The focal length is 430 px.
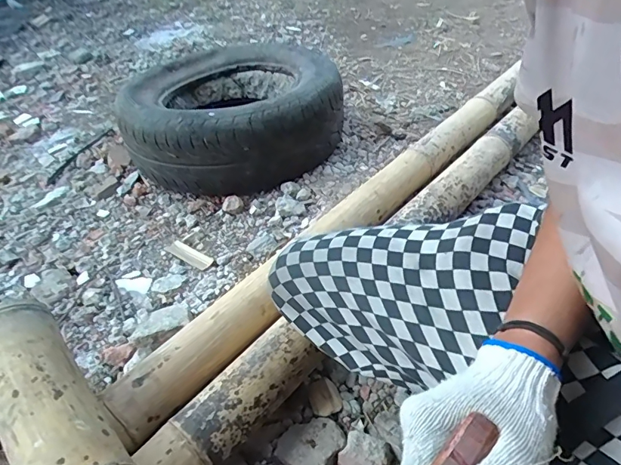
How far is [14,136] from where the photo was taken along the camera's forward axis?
1.30 metres

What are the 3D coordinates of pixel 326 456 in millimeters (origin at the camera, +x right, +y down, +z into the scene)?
(23, 312, 600)

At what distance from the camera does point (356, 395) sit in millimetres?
675

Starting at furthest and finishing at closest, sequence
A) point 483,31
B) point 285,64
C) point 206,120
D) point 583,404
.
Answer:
point 483,31 → point 285,64 → point 206,120 → point 583,404

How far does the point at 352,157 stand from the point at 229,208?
1.250 feet

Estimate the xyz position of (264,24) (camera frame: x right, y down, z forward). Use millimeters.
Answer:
(-248, -1113, 2301)

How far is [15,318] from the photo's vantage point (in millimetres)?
522

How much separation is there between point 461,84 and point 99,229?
1299mm

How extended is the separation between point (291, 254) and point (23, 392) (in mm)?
332

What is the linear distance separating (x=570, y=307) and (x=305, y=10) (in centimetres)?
251.0

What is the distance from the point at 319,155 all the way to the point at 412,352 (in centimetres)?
75.7

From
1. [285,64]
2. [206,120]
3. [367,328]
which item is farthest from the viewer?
[285,64]

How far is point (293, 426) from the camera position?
635mm

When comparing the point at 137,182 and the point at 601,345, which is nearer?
the point at 601,345

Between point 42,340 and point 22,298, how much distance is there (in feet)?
1.34

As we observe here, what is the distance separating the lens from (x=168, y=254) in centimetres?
93.2

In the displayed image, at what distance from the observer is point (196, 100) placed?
132.9 centimetres

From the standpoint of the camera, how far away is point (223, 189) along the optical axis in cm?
104.0

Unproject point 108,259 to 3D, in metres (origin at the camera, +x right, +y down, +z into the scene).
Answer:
(-0.431, 0.057, 0.918)

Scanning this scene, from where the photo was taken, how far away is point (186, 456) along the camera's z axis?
507 mm

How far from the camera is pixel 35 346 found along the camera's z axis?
50.2 centimetres

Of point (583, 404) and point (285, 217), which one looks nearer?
point (583, 404)
